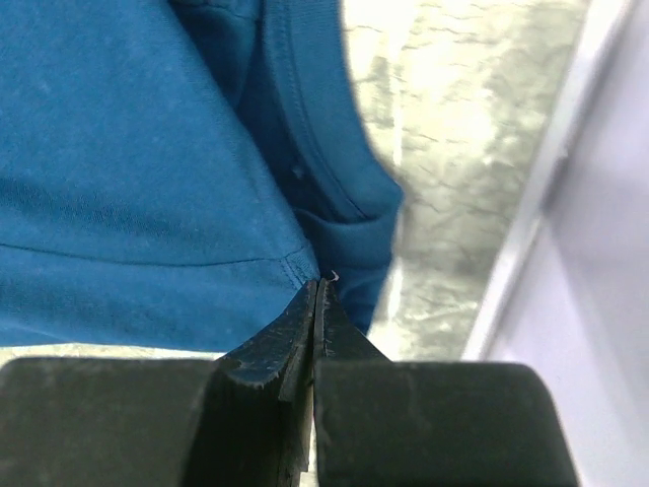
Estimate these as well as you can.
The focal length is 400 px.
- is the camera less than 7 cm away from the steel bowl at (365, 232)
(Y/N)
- Not in view
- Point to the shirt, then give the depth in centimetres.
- (132, 172), 15 cm
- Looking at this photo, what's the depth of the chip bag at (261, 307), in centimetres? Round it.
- Chip bag not visible
